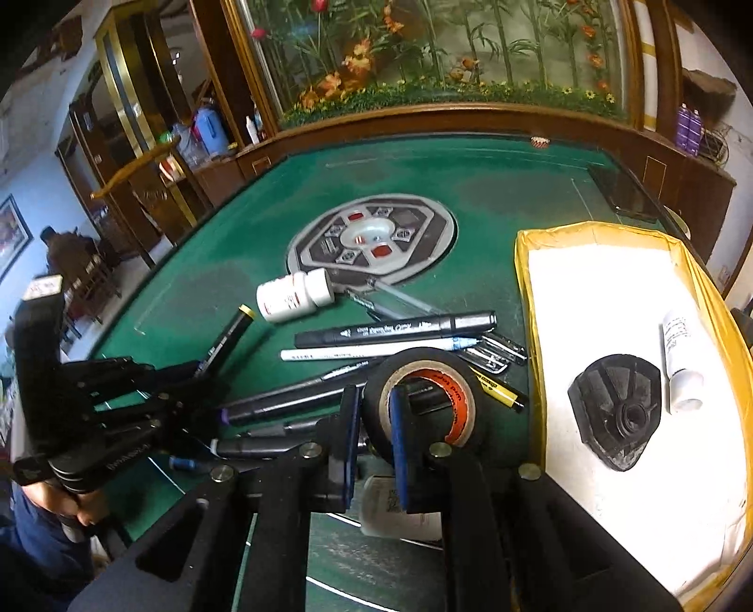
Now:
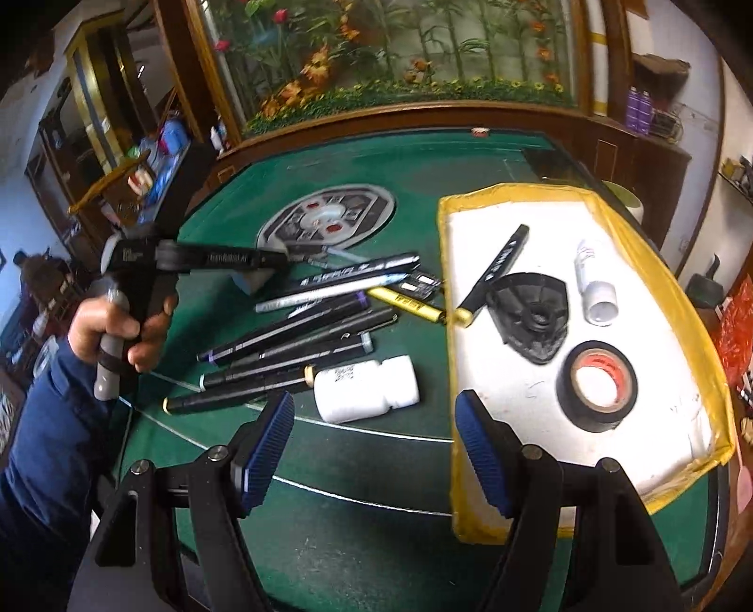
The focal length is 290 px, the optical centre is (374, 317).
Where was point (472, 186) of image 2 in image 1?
[540, 209]
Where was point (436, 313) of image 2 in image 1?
[512, 398]
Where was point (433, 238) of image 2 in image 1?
[504, 279]
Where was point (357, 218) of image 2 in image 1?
[410, 241]
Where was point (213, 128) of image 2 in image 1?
[248, 118]
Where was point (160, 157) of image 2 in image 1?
[193, 144]
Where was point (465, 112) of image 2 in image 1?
[516, 117]
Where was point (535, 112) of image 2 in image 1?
[586, 122]
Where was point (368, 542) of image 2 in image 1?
out of view
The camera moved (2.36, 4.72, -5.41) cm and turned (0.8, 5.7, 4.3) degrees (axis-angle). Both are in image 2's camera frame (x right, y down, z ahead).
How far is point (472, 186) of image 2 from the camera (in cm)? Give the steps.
Match in image 1: (540, 209)
Lens distortion: too large to triangulate
Depth by eye ≈ 35.8 cm
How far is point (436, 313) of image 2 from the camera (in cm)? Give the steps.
Match in image 1: (512, 398)
Lens distortion: too large to triangulate
Depth by eye ≈ 21.4 cm
